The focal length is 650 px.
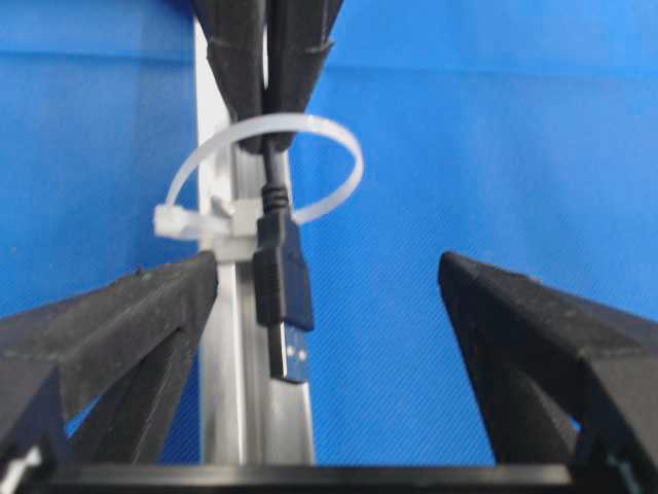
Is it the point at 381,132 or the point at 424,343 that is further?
the point at 381,132

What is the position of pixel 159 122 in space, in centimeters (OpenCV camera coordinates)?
(-5.9, -4.5, 24.8)

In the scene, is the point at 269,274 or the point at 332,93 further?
the point at 332,93

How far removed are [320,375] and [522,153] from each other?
12.4cm

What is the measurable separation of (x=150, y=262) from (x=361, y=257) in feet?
0.237

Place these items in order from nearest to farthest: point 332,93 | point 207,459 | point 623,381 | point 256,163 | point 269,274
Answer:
point 623,381
point 269,274
point 207,459
point 256,163
point 332,93

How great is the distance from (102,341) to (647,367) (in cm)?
7.3

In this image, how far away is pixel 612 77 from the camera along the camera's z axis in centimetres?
28.7

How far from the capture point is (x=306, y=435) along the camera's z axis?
17.9cm

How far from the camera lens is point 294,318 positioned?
0.145 metres

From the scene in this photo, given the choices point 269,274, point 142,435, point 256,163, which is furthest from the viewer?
point 256,163

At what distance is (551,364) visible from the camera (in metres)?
0.095

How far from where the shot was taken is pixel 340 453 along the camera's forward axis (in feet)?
0.645

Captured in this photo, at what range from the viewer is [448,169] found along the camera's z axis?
0.253 m

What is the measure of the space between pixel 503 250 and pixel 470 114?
63mm

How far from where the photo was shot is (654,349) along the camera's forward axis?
8.6cm

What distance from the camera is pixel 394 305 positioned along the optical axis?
22.3 centimetres

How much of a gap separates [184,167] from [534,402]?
101 millimetres

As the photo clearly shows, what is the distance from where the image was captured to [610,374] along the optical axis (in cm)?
8.1

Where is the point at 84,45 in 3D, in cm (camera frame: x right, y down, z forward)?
(-9.3, -7.9, 26.2)

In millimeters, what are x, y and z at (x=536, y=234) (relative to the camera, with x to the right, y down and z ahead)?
(82, -3, 243)

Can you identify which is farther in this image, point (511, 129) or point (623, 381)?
point (511, 129)

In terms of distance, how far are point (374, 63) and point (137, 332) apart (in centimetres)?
19.8
